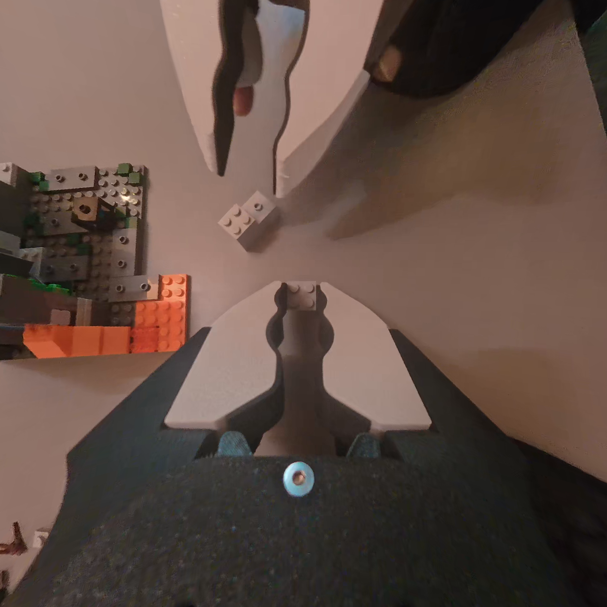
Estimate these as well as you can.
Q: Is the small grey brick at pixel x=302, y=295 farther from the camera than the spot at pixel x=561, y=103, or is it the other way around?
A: spot at pixel x=561, y=103
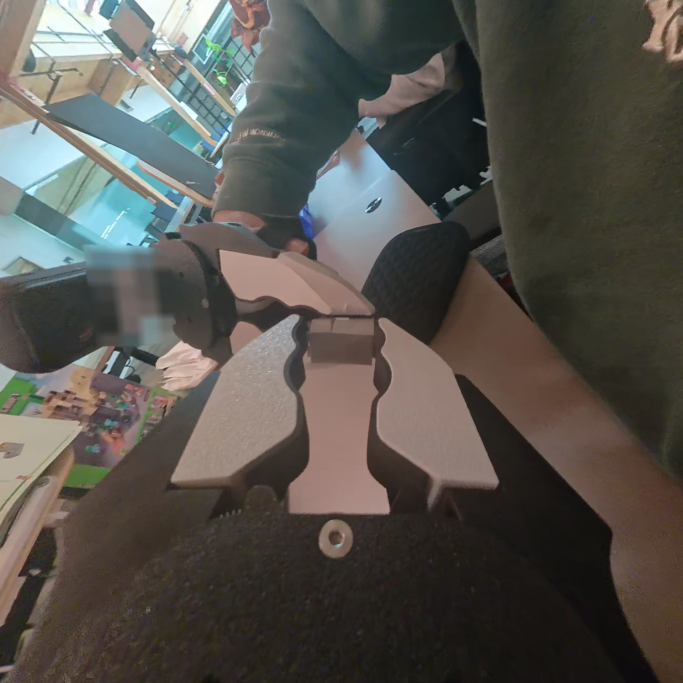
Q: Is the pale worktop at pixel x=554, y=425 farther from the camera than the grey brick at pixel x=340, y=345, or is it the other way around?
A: pale worktop
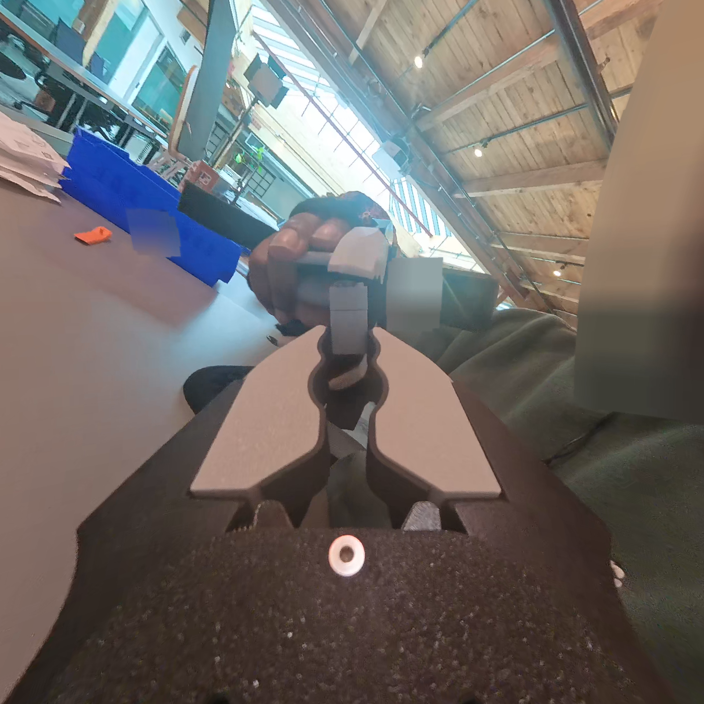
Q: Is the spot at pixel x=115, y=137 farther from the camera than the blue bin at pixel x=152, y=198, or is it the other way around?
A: spot at pixel x=115, y=137
